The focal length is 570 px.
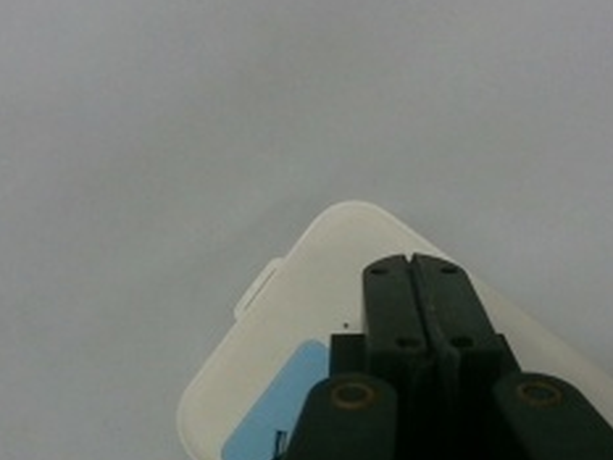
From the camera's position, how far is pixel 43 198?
0.181 m

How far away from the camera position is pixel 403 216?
0.500 feet

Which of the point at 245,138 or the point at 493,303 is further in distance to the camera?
the point at 245,138

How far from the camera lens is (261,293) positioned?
12.9cm

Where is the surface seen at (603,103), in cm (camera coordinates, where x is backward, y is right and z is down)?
(-14.3, 7.7, -3.3)

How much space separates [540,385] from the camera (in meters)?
0.071

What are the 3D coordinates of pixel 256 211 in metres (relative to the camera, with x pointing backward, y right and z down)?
(-0.163, -0.013, -0.005)

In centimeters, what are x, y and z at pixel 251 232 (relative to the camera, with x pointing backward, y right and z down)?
(-16.3, -1.5, 0.1)

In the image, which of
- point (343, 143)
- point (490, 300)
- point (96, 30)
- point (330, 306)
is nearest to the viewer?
point (490, 300)

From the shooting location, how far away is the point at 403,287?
93mm

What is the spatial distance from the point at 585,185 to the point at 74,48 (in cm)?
15.5

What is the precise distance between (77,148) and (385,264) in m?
0.109

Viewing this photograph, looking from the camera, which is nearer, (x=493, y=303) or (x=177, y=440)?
(x=493, y=303)

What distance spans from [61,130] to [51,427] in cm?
8.8

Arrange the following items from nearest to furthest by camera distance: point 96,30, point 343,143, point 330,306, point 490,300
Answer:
point 490,300
point 330,306
point 343,143
point 96,30

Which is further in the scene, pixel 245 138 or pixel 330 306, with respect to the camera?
pixel 245 138

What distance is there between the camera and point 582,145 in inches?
5.64

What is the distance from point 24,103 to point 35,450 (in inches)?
4.12

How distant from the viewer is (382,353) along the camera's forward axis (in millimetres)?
77

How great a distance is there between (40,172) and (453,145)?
124 mm

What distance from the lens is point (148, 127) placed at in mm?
175

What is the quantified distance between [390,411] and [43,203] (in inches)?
5.80

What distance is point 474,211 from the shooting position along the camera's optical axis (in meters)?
0.148
